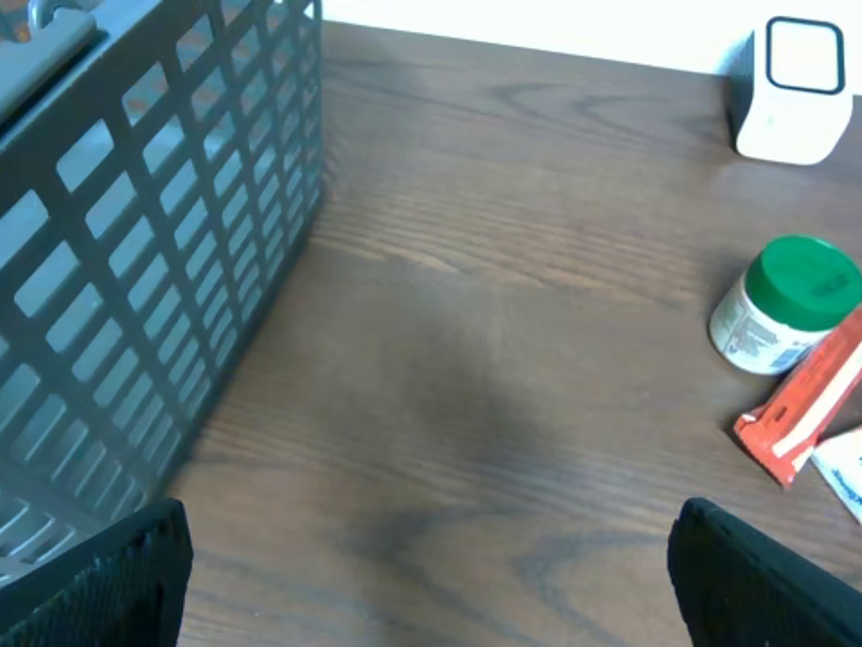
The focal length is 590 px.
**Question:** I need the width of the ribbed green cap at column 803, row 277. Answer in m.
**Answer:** 0.062 m.

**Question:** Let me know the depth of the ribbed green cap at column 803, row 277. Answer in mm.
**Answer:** 372 mm.

